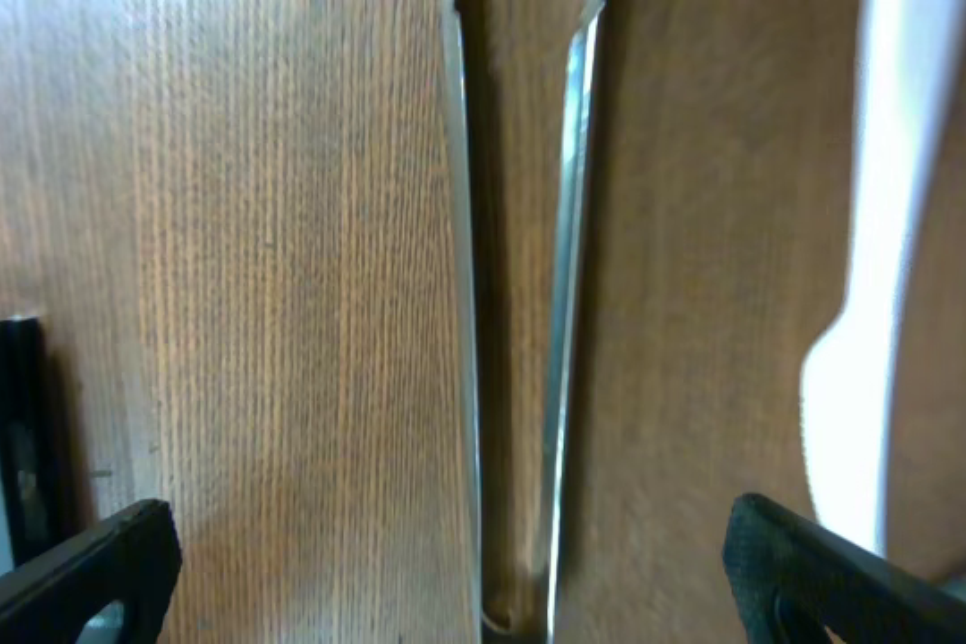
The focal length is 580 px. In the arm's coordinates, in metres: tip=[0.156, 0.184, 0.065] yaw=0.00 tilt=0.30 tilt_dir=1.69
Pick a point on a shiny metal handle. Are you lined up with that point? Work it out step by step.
Shiny metal handle: at (584, 45)
Spot straight below the gripper: (462, 396)
Offset right in the picture ≈ 0.030 m
Offset up in the picture ≈ 0.097 m
Picture right, in the arm's axes = (cos(yaw), sin(yaw)) = (cos(0.00), sin(0.00)) = (1.000, 0.000)
Picture up, in the arm's axes = (-sin(yaw), cos(yaw)) = (0.000, 1.000)
Move = offset right × picture right + offset up × picture up = 0.030 × (1.000, 0.000) + 0.097 × (0.000, 1.000) = (0.030, 0.097) m
Target = tip + move = (0.156, 0.184) + (0.030, 0.097) = (0.186, 0.281) m
Distance to move = √(0.030² + 0.097²) = 0.102 m
Lined up (within 0.02 m)? 0.102 ≥ 0.02, so no
